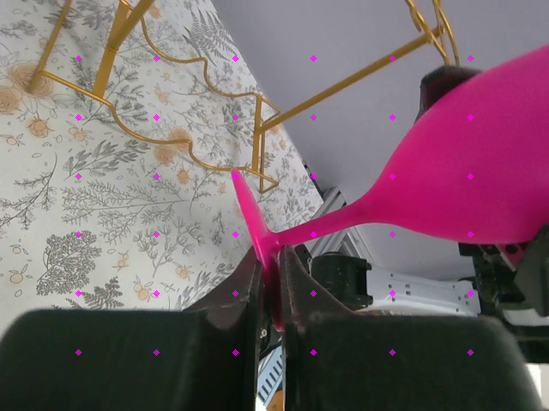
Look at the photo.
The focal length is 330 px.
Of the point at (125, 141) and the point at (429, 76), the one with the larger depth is the point at (125, 141).
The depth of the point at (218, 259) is 47.4cm.
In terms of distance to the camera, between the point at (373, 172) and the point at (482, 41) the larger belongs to the point at (373, 172).
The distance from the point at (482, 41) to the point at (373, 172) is 29.3cm.
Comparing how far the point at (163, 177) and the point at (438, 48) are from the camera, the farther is the point at (163, 177).
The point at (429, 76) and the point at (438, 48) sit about 22.6cm from each other.
